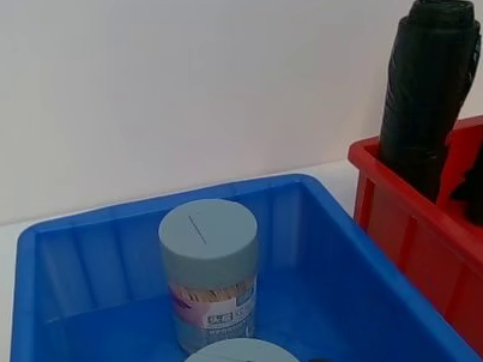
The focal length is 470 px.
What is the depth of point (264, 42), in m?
0.361
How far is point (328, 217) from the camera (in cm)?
26.4
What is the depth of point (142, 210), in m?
0.269
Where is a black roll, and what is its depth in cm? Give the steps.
Pixel: (436, 48)
Endpoints: (387, 85), (461, 104)
Span in pixels = sqrt((461 - 387)^2 + (104 - 85)^2) = 76 px
True span ≈ 4.2 cm
Distance = focal length * true span / span in pixels = 470 * 4.2 / 76 = 26.0 cm
